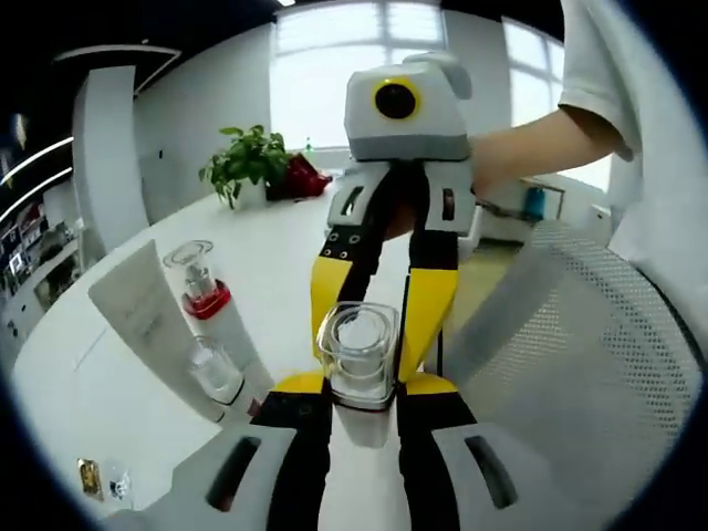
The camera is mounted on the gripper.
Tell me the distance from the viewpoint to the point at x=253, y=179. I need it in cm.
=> Its depth is about 75.1 centimetres.
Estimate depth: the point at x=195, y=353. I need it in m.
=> The point at x=195, y=353 sits about 0.115 metres away.
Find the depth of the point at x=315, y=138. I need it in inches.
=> Depth: 80.6 inches.
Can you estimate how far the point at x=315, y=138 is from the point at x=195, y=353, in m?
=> It comes to 2.352 metres.
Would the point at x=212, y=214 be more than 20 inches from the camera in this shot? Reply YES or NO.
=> YES
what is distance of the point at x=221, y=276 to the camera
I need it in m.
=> Roughly 0.415 metres from the viewpoint.
